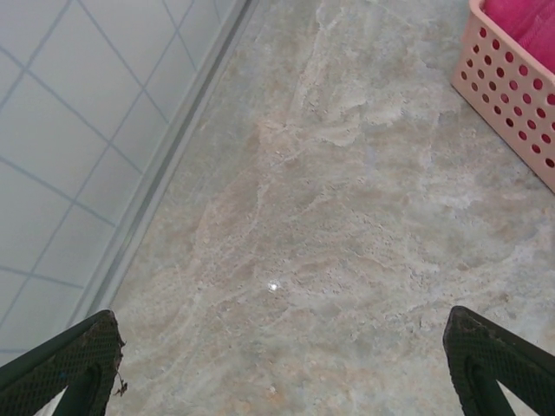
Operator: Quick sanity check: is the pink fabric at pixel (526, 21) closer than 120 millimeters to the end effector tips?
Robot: No.
